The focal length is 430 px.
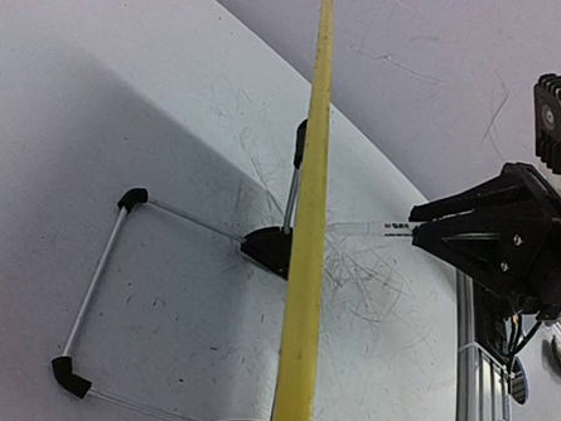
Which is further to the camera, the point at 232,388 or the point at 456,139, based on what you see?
the point at 456,139

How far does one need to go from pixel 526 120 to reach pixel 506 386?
1.333 feet

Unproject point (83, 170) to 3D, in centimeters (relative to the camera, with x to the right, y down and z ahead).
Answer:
(-14.3, -2.9, 28.9)

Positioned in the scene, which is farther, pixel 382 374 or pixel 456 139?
pixel 456 139

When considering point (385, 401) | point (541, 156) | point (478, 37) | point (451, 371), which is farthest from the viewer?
point (478, 37)

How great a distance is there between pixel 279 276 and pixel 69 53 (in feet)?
0.92

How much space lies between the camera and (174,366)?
0.821 ft

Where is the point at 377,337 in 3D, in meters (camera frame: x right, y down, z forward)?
(0.094, 0.122, 0.394)

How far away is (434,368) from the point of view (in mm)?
426

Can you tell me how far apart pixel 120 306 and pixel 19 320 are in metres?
0.07

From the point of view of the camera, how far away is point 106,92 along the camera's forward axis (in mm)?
351

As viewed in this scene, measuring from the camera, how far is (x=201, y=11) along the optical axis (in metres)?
0.56

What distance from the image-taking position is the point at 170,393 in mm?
237

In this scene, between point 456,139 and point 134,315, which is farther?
point 456,139

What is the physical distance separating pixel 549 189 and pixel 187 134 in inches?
12.02

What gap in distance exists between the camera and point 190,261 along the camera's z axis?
308mm

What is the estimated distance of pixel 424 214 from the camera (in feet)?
0.83

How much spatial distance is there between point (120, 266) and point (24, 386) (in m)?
0.10

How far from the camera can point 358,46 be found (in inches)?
24.81

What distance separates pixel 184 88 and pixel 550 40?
0.53m

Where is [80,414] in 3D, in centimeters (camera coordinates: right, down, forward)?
(-10.8, 10.8, 19.5)

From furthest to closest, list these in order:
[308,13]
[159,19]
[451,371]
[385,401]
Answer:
[308,13]
[159,19]
[451,371]
[385,401]

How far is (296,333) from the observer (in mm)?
67
